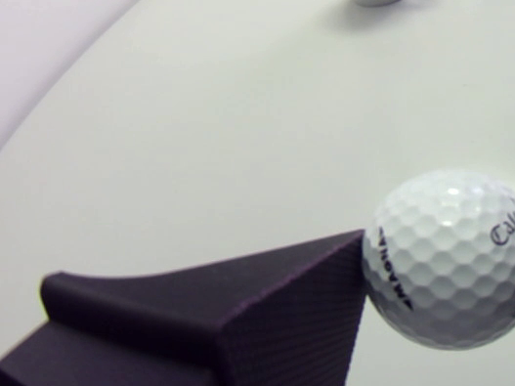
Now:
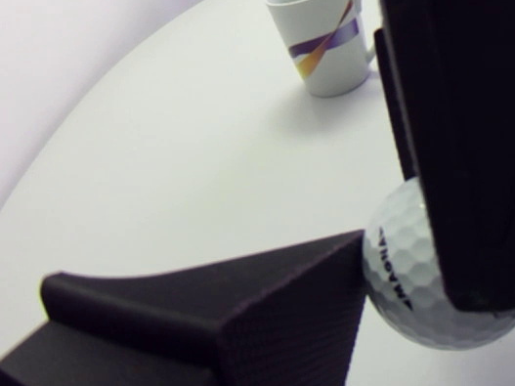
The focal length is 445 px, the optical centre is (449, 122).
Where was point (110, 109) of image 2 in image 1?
[172, 6]
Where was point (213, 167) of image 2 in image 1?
[267, 49]
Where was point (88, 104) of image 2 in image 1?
[148, 2]
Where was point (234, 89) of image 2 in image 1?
out of view
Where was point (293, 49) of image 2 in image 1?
out of view
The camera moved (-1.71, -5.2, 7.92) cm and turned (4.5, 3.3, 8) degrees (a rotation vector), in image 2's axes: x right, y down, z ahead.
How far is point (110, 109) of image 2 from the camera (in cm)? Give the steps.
Match in image 1: (172, 6)
Lens distortion: too large to triangulate
Depth by eye ≈ 46.3 cm
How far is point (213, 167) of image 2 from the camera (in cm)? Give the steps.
Match in image 1: (267, 49)
Lens distortion: too large to triangulate
Depth by eye ≈ 34.3 cm
